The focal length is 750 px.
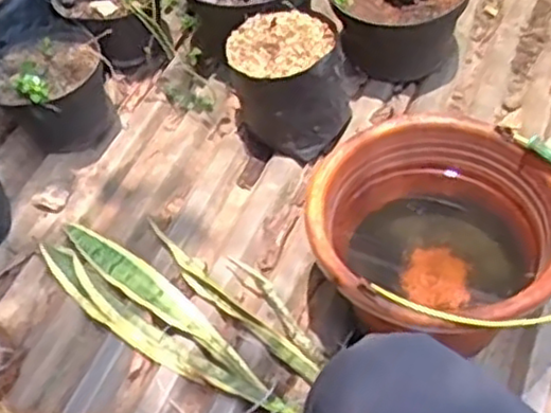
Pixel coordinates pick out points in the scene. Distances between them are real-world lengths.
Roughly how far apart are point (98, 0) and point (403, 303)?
2.426ft

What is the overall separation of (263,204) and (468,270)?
0.996 feet

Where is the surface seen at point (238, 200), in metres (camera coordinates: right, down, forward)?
(-0.053, -0.008, 1.087)

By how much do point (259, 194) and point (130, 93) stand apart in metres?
0.305

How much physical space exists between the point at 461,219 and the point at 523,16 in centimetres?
50.1

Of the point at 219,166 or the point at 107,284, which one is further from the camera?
the point at 219,166

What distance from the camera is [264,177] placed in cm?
110.0

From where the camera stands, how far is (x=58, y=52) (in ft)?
3.646

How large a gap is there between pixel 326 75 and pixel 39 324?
505 millimetres

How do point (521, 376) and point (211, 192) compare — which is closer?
point (521, 376)

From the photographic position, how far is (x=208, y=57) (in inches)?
45.94

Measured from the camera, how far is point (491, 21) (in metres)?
1.273

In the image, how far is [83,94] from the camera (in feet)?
3.614

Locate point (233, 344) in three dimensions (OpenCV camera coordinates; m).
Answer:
(-0.051, 0.169, 0.921)

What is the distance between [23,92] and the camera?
1.033m

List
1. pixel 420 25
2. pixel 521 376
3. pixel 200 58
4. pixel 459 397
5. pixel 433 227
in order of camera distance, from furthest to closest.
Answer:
pixel 200 58 → pixel 420 25 → pixel 433 227 → pixel 521 376 → pixel 459 397

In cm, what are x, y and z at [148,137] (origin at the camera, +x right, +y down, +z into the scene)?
(-19.2, -10.5, 114.5)

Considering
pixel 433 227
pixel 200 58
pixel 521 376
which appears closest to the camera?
pixel 521 376

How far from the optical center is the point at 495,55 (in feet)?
3.860

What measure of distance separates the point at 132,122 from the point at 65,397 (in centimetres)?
43.5

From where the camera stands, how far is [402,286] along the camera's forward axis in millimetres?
902

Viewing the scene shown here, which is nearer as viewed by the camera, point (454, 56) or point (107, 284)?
point (107, 284)

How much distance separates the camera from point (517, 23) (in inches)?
49.11
